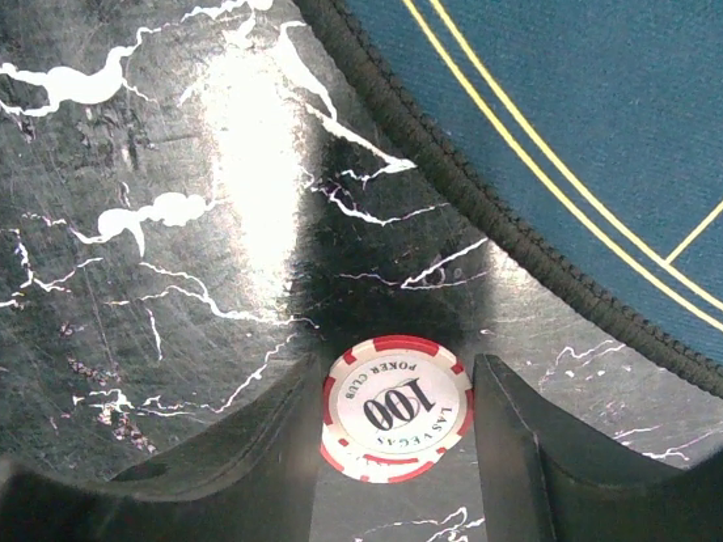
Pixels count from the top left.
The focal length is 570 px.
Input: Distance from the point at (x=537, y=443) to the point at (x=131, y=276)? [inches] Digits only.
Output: 4.6
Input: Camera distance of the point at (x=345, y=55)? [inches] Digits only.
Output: 5.0
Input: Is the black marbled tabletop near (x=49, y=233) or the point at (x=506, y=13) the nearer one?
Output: point at (x=506, y=13)
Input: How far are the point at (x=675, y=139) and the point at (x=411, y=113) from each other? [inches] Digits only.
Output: 2.5
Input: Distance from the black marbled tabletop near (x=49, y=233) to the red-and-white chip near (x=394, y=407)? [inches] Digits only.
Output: 3.9
